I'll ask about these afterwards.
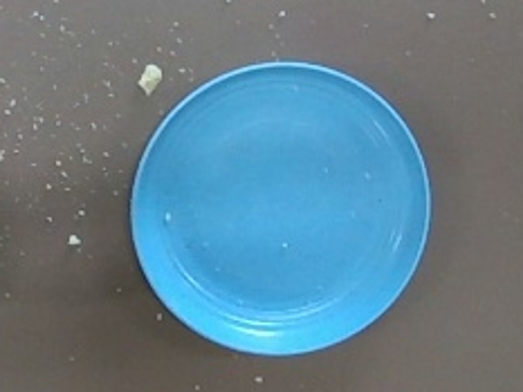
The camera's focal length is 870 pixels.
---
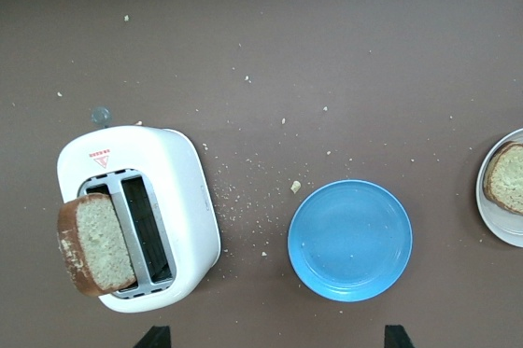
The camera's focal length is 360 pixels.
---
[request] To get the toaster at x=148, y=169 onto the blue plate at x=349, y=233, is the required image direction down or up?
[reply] Down.
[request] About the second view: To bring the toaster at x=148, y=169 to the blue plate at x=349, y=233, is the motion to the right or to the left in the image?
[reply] Right.
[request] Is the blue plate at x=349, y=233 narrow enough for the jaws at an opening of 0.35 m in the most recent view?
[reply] Yes.
